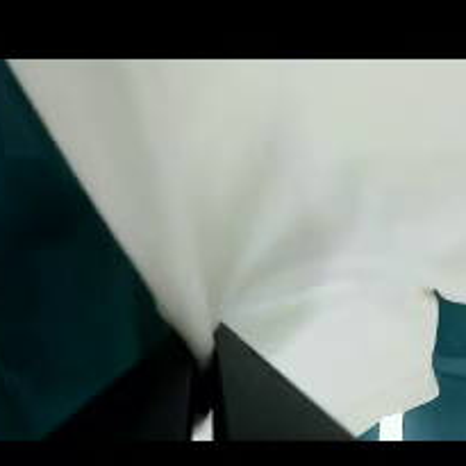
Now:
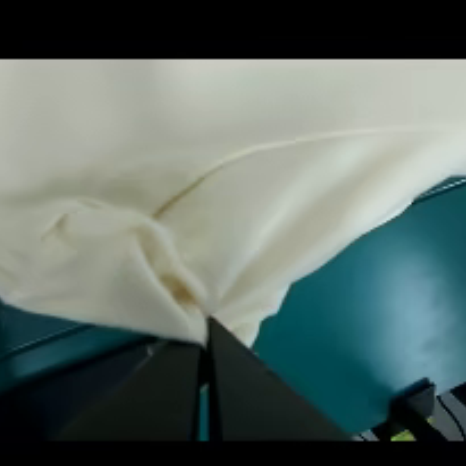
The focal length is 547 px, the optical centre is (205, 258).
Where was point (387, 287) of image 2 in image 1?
out of view
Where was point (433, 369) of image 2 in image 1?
out of view
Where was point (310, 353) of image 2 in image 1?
out of view
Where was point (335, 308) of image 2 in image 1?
out of view
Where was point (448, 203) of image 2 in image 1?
out of view
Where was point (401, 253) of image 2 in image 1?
out of view
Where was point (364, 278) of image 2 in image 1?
out of view
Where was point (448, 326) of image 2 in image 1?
out of view
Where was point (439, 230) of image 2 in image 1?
out of view
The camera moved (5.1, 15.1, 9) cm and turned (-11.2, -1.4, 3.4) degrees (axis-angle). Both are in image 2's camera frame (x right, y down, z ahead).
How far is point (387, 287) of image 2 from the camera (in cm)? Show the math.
Match in image 1: out of view, so can't triangulate
Depth by eye: about 36.8 cm
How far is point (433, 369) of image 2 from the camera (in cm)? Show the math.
Match in image 1: out of view, so can't triangulate
Depth by eye: about 42.0 cm
